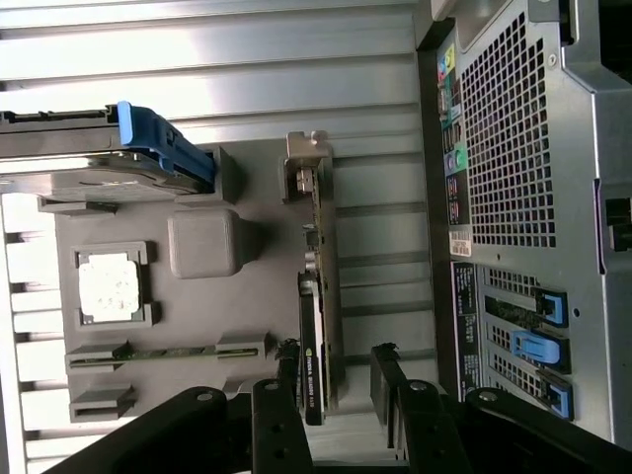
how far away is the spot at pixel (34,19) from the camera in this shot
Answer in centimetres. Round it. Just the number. 30
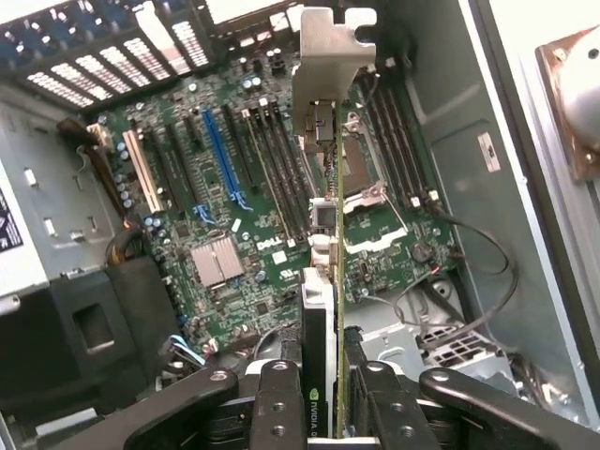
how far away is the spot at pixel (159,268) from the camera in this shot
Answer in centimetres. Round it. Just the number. 39
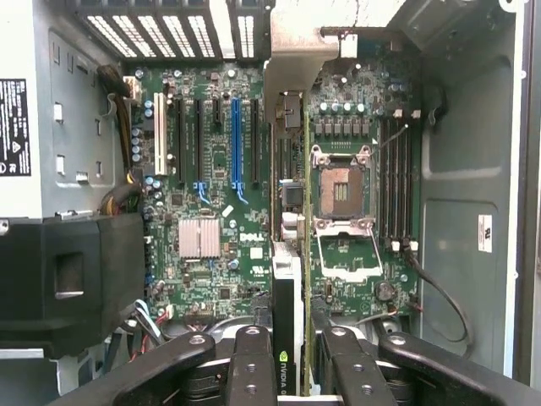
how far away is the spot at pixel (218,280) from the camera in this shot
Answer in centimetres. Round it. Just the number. 37
